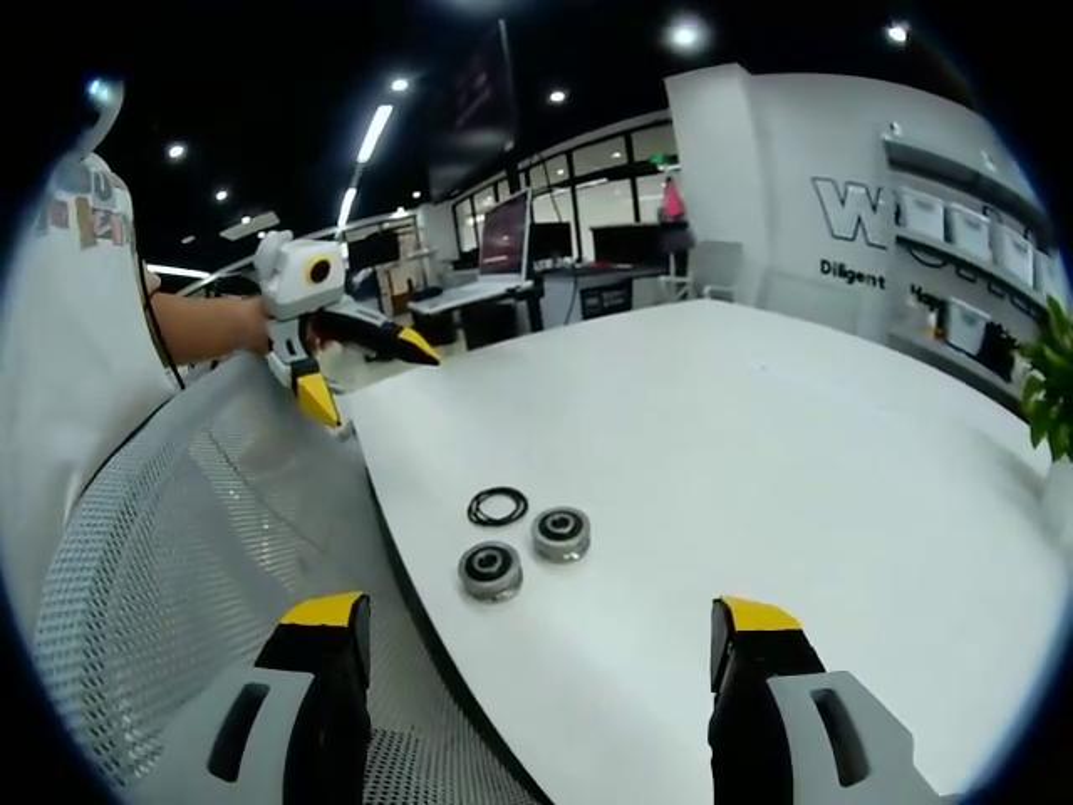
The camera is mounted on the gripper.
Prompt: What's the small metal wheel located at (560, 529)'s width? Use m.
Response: 0.040 meters

